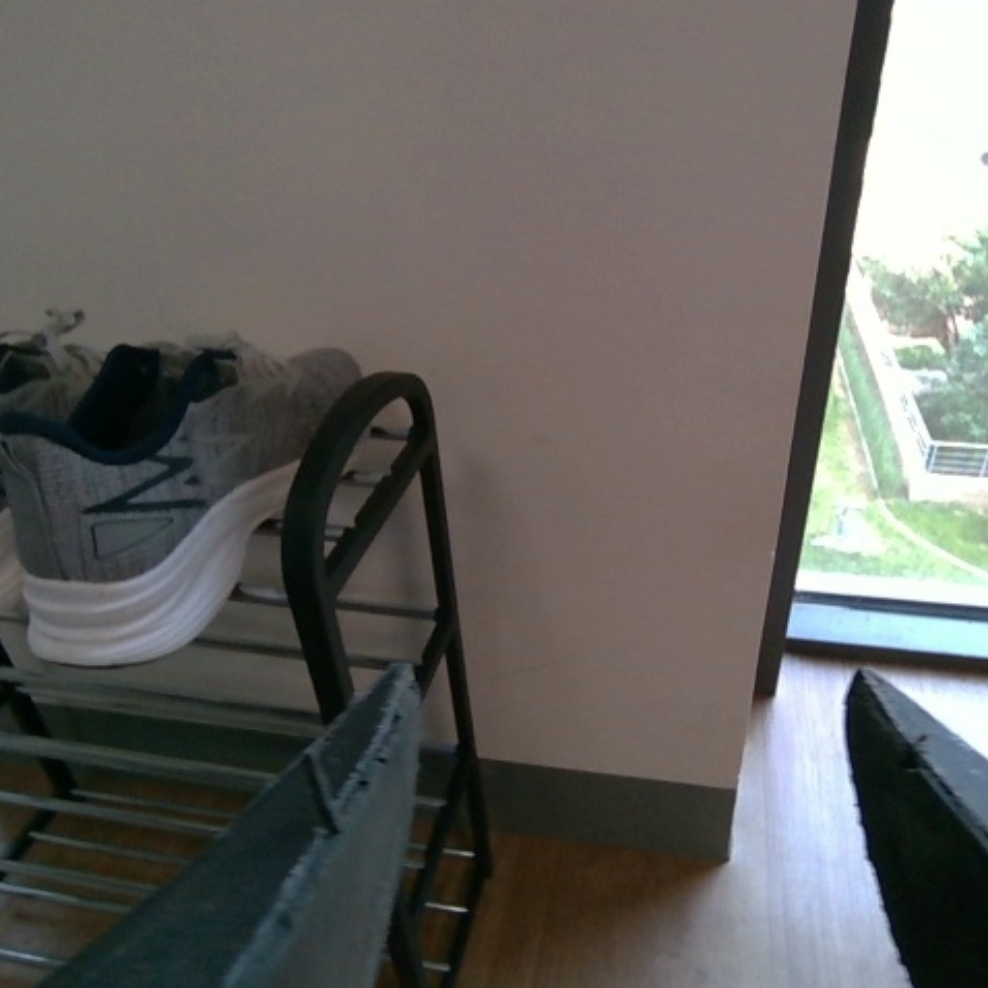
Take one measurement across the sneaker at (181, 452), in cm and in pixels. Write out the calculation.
Physical size ≈ 13.2 cm
Edges: (157, 348), (218, 610)
Size in pixels = √((218 - 157)² + (610 - 348)²) = 269 px
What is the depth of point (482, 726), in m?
0.757
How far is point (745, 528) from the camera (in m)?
0.603
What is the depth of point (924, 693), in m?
1.030
